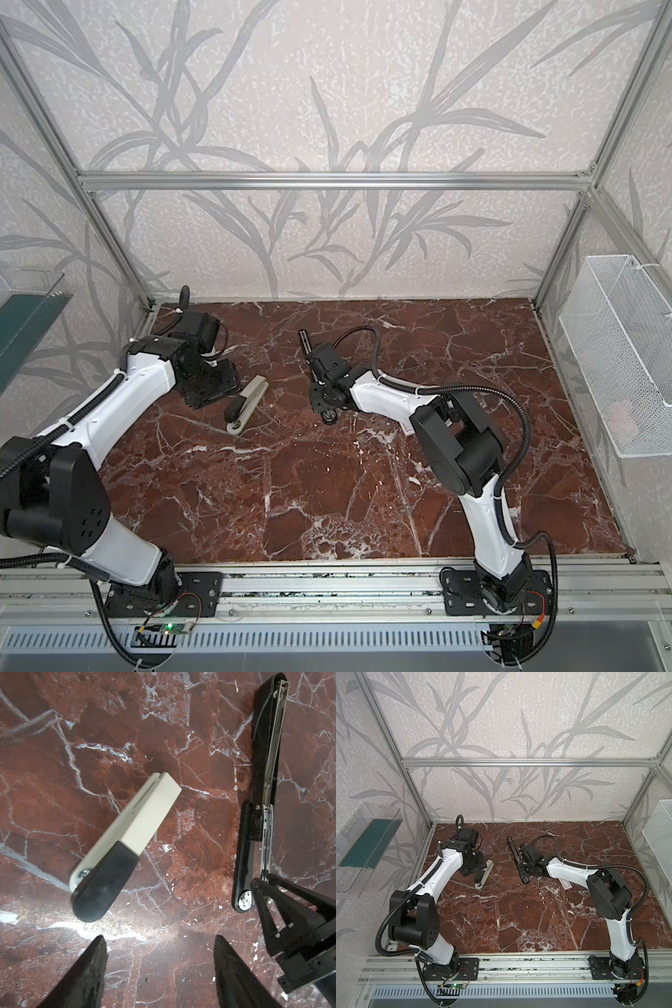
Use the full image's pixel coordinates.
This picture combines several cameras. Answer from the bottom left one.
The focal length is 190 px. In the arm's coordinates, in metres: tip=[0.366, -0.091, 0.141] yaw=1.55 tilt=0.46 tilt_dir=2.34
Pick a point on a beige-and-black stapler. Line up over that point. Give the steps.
Beige-and-black stapler: at (138, 823)
Going straight down, the gripper lands at: (119, 870)
Error right in the picture ≈ 0.013 m
Error up in the picture ≈ 0.053 m
Picture right, in the arm's axes = (cos(yaw), sin(yaw)) = (cos(1.55), sin(1.55)) = (0.021, 1.000)
Picture up, in the arm's axes = (-sin(yaw), cos(yaw)) = (-1.000, 0.021)
Move = error right · picture right + error up · picture up = 0.013 · (0.021, 1.000) + 0.053 · (-1.000, 0.021) = (-0.053, 0.014) m
Target = tip + move = (0.366, -0.091) + (-0.053, 0.014) = (0.313, -0.077) m
Length of the move = √((-0.053)² + 0.014²) = 0.055 m
Lined up to begin with (within 0.02 m)? 0.055 ≥ 0.02, so no
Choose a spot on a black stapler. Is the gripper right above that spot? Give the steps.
Black stapler: at (267, 759)
Going straight down, the gripper lands at: (119, 870)
Error right in the picture ≈ 0.180 m
Error up in the picture ≈ 0.122 m
Picture right, in the arm's axes = (cos(yaw), sin(yaw)) = (cos(1.55), sin(1.55)) = (0.021, 1.000)
Picture up, in the arm's axes = (-sin(yaw), cos(yaw)) = (-1.000, 0.021)
Move = error right · picture right + error up · picture up = 0.180 · (0.021, 1.000) + 0.122 · (-1.000, 0.021) = (-0.118, 0.183) m
Target = tip + move = (0.366, -0.091) + (-0.118, 0.183) = (0.248, 0.092) m
Length of the move = √((-0.118)² + 0.183²) = 0.218 m
Lined up (within 0.02 m)? 0.218 ≥ 0.02, so no
